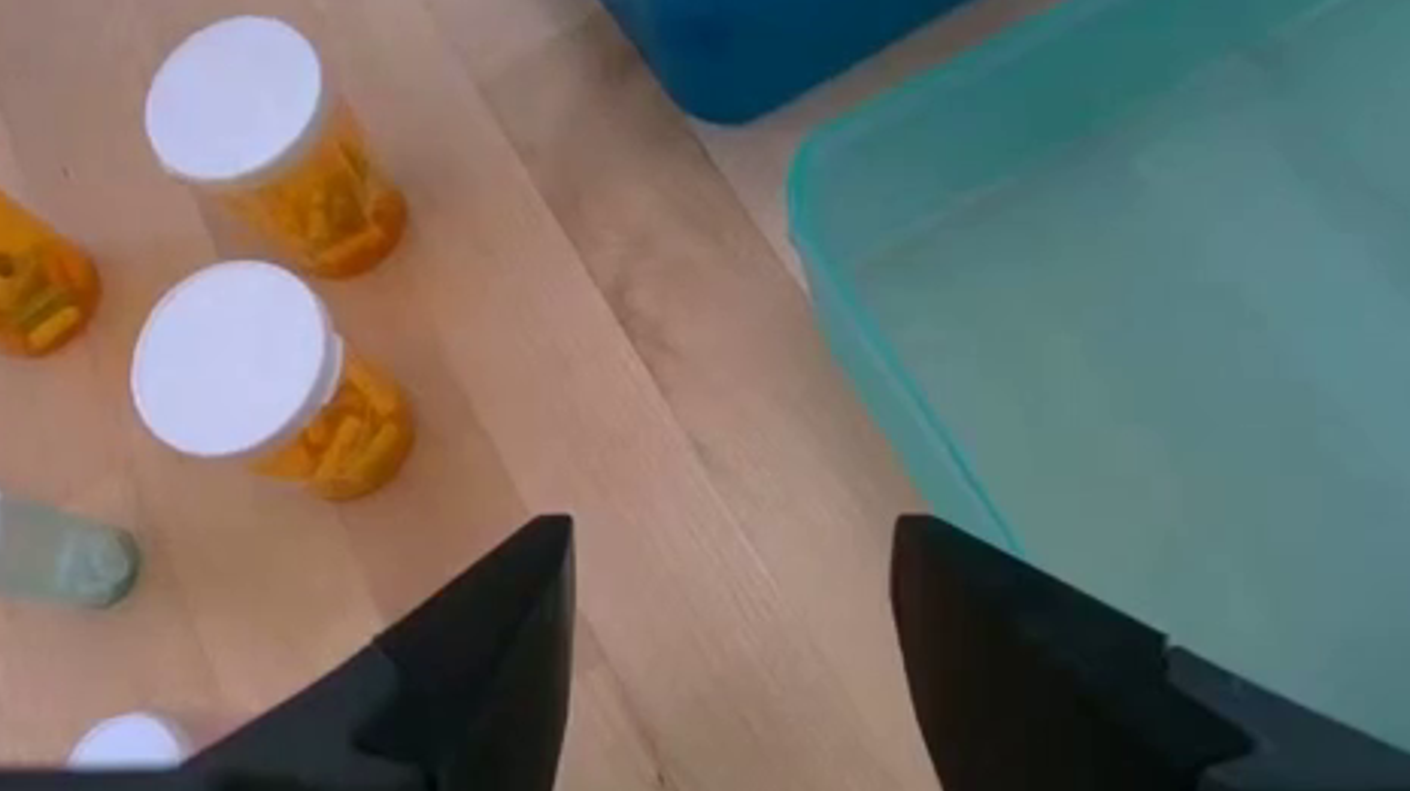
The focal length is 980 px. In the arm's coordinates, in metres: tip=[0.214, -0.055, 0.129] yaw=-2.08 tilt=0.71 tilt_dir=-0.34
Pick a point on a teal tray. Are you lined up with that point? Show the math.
Teal tray: pixel (1199, 237)
Spot straight below the gripper: (761, 656)
Offset right in the picture ~ 0.116 m
Offset up in the picture ~ 0.102 m
Picture right, in the arm's axes = (cos(yaw), sin(yaw)) = (cos(-2.08), sin(-2.08)) = (-0.487, -0.873)
Picture up, in the arm's axes = (-sin(yaw), cos(yaw)) = (0.873, -0.487)
Move = offset right * picture right + offset up * picture up = 0.116 * (-0.487, -0.873) + 0.102 * (0.873, -0.487) = (0.033, -0.151) m
New position = tip + move = (0.214, -0.055) + (0.033, -0.151) = (0.247, -0.206) m
Length of the move = sqrt(0.033**2 + (-0.151)**2) = 0.155 m
Lined up (within 0.02 m)? 0.155 >= 0.02, so no
